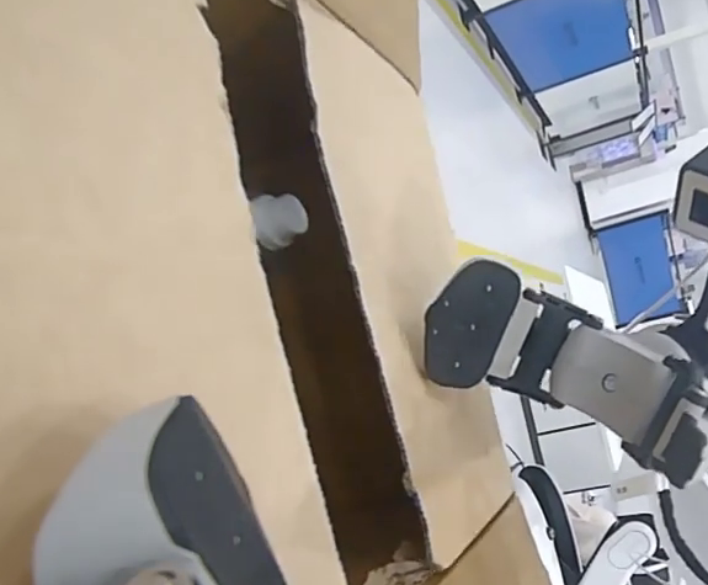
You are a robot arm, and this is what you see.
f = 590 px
Please compare the point at <395, 251> and the point at <622, 22> and say which is nearer to the camera.

The point at <395, 251>

Give me the range from the camera to the point at <691, 84>. Use metres.

5.42 m

Which of these is closer to the viewer: the point at <525, 503> or the point at <511, 25>?

The point at <525, 503>

please estimate depth for the point at <351, 111>
Use metres.

0.27 m

Quick check: how far is the point at <351, 111> from the point at <238, 224>? Use metres.

0.12 m

What's the depth of the point at <238, 224> in this frame? Use metres.

0.17 m

I'd like to know the distance between the point at <525, 503> and the point at <622, 22>. Use metres.

3.50 m

